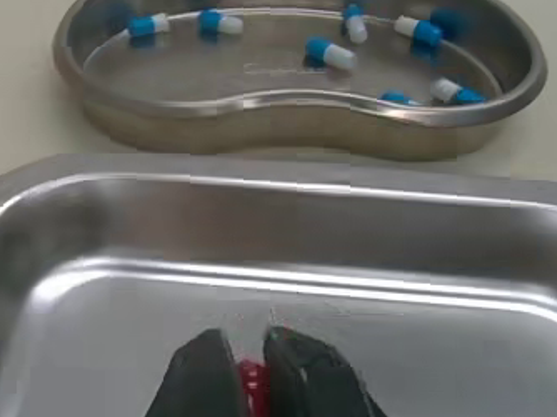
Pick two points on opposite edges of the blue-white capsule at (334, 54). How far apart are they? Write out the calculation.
Physical size ≈ 2.2 cm
Edge pixels: (305, 46), (355, 61)
Apparent size = √((355 - 305)² + (61 - 46)²) = 52 px
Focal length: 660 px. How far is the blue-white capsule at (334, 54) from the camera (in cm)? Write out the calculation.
Depth = focal length × physical size / apparent size = 660 × 2.2 / 52 = 27.9 cm
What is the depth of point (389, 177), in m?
0.188
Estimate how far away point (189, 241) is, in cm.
19.7
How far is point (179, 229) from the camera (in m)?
0.195
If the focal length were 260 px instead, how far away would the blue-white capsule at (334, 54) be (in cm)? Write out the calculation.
Depth = focal length × physical size / apparent size = 260 × 2.2 / 52 = 11.0 cm
